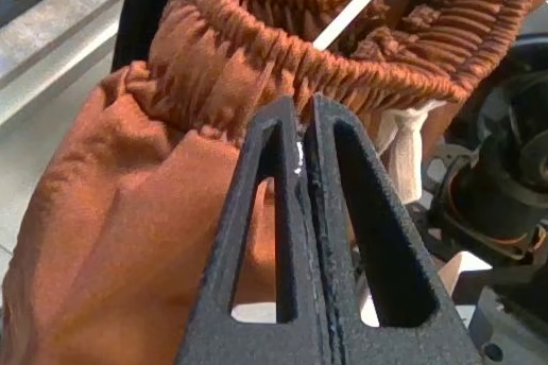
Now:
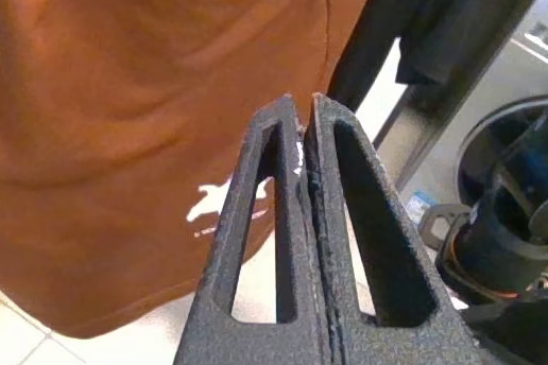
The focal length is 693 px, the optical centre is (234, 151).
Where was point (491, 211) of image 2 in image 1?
[494, 155]
